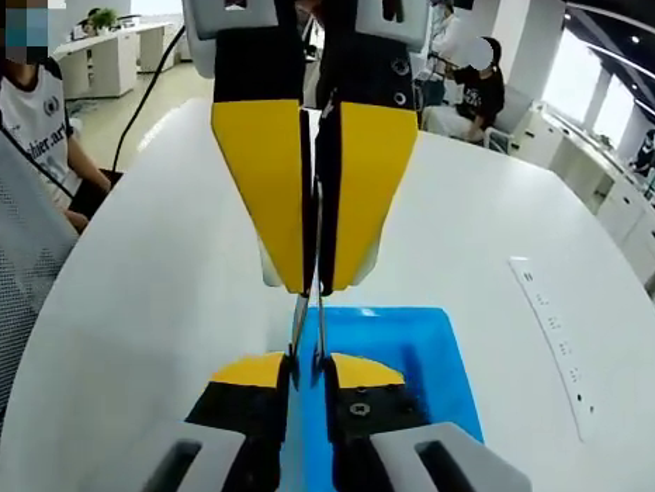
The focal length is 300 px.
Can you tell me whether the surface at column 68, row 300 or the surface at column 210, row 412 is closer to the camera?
surface at column 210, row 412
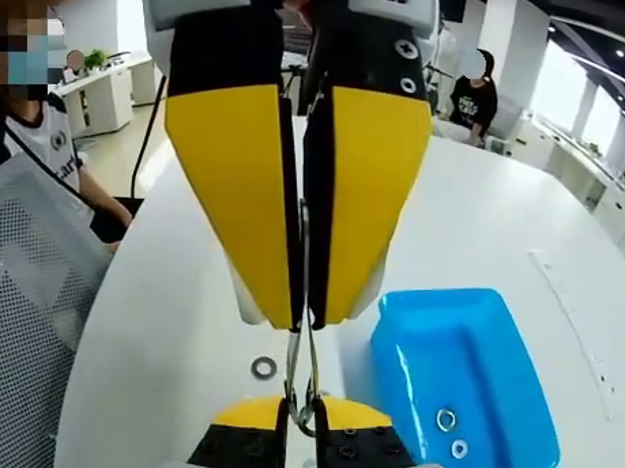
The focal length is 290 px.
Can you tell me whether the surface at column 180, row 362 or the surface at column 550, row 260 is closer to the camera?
surface at column 180, row 362
